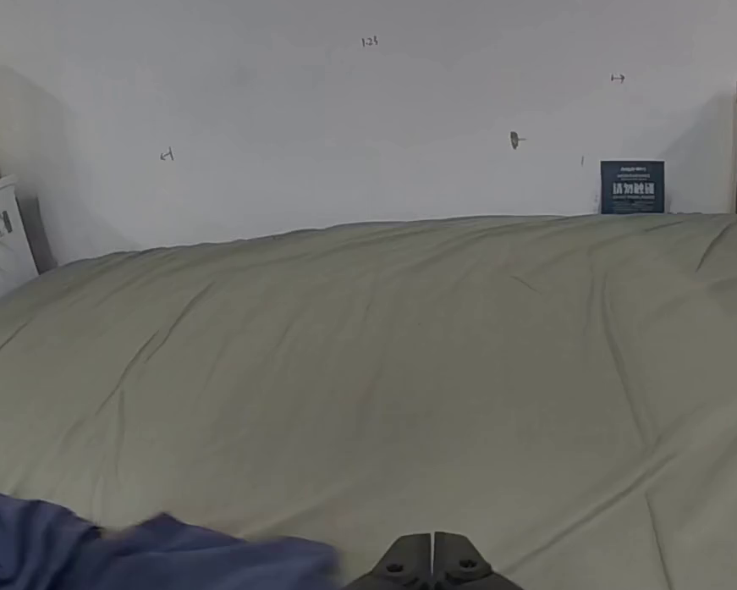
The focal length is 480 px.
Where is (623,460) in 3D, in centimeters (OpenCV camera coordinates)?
(20.7, 13.4, 33.9)

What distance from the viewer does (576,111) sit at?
1.073 meters

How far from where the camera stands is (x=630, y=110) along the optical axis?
103.5 cm

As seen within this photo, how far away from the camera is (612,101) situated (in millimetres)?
1040

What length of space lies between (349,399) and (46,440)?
385mm

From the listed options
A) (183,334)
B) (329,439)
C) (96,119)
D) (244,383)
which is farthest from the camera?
(96,119)

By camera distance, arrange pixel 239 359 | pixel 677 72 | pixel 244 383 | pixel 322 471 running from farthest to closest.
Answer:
pixel 677 72, pixel 239 359, pixel 244 383, pixel 322 471

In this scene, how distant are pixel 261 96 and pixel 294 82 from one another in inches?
3.84

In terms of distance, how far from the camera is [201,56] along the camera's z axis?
120.6cm

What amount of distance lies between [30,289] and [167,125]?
60.3 cm

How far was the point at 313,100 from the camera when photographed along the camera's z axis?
3.939 feet

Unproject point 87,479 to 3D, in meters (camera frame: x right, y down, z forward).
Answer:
(-0.294, 0.179, 0.418)

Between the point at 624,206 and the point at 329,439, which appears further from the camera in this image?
the point at 624,206

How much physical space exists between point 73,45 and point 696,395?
5.909 feet

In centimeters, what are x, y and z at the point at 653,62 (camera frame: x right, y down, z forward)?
(68.7, -60.5, 97.3)

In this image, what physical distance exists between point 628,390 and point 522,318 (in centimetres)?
19.0

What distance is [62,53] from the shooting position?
4.178 feet

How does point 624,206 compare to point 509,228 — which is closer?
point 509,228

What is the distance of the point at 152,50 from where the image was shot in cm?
122.4

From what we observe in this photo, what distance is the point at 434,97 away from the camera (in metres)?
1.139

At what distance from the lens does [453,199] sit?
48.30 inches

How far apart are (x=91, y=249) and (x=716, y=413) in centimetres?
176.7
